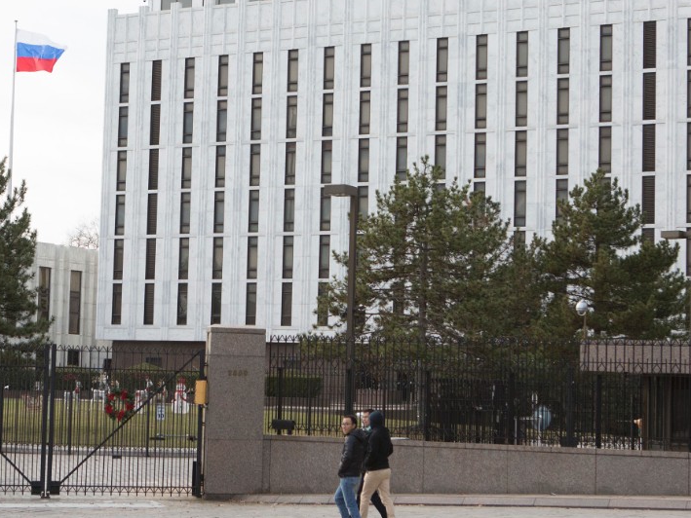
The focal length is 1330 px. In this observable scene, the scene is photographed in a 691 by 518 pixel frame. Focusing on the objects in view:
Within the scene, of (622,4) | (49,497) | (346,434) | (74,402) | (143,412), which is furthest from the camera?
(622,4)

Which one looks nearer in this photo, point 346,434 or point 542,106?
point 346,434

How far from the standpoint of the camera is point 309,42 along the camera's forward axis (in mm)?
74826

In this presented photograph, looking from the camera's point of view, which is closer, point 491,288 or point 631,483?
point 631,483

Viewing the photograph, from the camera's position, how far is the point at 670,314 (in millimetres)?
46191

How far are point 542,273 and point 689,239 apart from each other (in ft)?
36.2

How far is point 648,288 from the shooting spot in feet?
151

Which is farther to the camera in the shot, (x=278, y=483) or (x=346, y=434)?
(x=278, y=483)

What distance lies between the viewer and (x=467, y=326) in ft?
142

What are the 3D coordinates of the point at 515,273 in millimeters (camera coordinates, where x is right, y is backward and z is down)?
(5692, -45240, 473)

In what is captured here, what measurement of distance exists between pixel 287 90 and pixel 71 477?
50097 mm

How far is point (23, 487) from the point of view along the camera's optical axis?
2289 centimetres

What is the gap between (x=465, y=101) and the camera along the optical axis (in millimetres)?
71545

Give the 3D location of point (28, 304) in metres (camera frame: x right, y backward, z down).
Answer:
(-10.50, -43.81, 1.51)

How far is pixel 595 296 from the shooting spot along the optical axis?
4611cm

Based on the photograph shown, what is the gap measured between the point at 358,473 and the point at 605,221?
3090 cm

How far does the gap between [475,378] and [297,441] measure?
326 centimetres

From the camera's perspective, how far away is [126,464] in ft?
104

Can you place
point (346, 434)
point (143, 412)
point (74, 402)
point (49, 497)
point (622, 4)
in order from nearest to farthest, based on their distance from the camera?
point (346, 434) < point (49, 497) < point (74, 402) < point (143, 412) < point (622, 4)

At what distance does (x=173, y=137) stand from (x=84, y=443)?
150 feet

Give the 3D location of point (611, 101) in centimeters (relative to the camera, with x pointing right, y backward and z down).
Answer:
(1356, -6886, -804)

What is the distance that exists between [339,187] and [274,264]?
2000 inches

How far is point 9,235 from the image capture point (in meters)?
43.6
